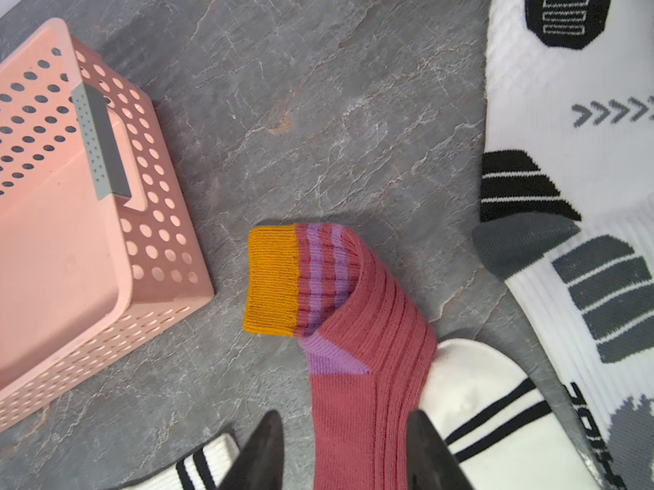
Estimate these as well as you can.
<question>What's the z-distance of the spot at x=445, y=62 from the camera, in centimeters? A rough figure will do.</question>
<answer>22</answer>
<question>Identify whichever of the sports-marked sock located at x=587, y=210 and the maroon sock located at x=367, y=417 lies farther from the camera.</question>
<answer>maroon sock</answer>
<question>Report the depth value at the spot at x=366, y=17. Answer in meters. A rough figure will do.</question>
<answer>0.25</answer>
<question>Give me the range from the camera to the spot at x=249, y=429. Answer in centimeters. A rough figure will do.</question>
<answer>24</answer>
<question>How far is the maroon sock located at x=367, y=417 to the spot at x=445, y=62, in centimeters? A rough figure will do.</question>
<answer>22</answer>
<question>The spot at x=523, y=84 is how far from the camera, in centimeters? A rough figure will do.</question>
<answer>19</answer>
